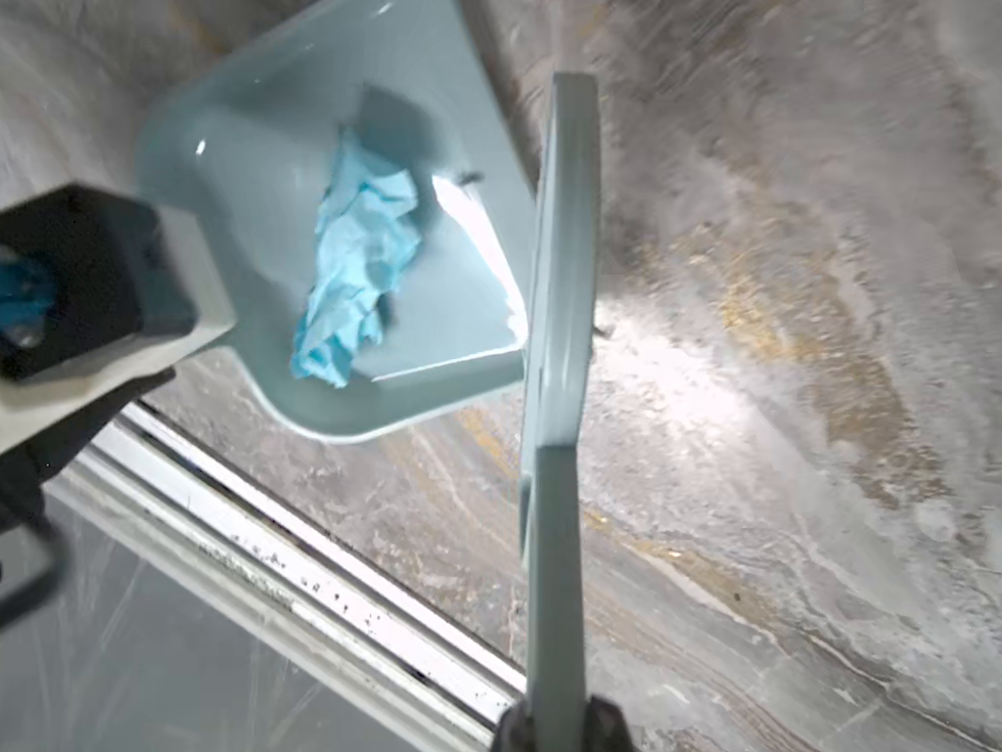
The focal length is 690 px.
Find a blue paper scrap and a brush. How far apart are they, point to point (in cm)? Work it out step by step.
Blue paper scrap: at (359, 257), depth: about 22.5 cm
Brush: at (563, 267), depth: about 10.9 cm
Offset across the image: about 6.8 cm
Depth offset = 22.5 - 10.9 = 11.6 cm
Distance = sqrt(offset across the image^2 + depth offset^2) = sqrt(6.8^2 + 11.6^2) = 13.4 cm
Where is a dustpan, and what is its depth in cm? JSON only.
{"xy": [246, 185], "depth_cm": 24.1}
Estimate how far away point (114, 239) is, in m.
0.137
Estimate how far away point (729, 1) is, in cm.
19.3
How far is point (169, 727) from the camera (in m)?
0.428
